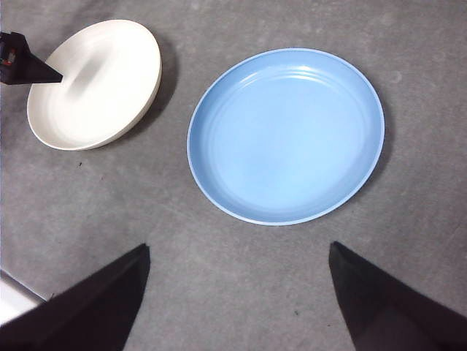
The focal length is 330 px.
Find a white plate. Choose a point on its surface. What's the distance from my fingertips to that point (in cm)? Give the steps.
Where the fingertips would meet: pixel (241, 253), depth ≈ 12.3 cm
White plate: pixel (95, 80), depth ≈ 46.1 cm
Forward = object depth − fingertip depth = 46.1 − 12.3 = 33.8 cm
Right of the fingertips ≈ -20.2 cm
Down from the fingertips ≈ -16.1 cm
Distance = √(forward² + right² + down²) = √(33.8² + (-20.2)² + (-16.1)²) = 42.5 cm
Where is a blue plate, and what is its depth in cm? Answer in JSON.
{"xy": [286, 134], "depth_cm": 35.6}
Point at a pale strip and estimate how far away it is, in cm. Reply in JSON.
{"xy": [11, 296], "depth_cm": 37.7}
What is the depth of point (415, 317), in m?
0.074
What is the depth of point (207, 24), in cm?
45.2
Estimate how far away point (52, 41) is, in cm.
53.0
